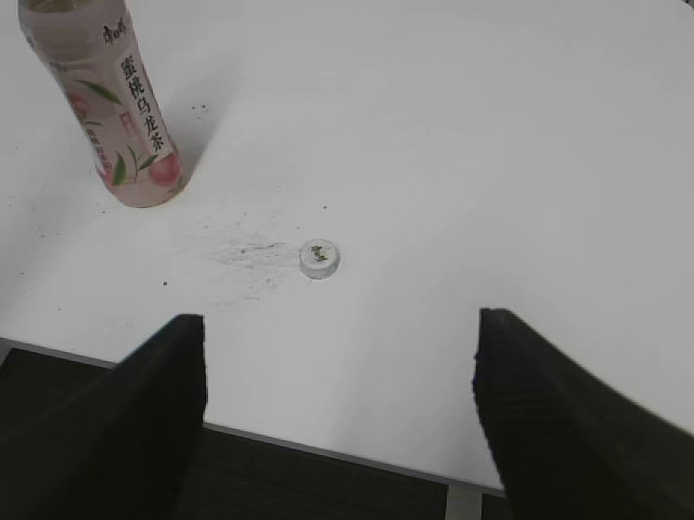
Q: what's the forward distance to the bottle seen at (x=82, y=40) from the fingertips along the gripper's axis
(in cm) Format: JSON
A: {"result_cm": 24.4}
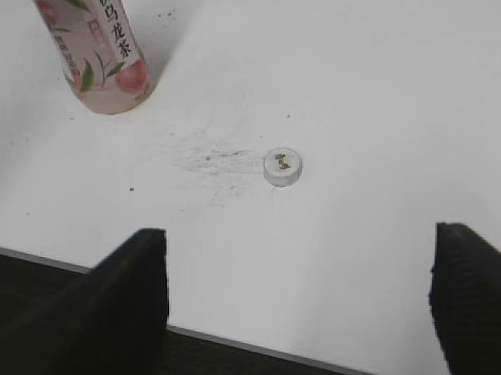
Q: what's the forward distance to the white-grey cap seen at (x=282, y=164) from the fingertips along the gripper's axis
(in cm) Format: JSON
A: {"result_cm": 25.5}
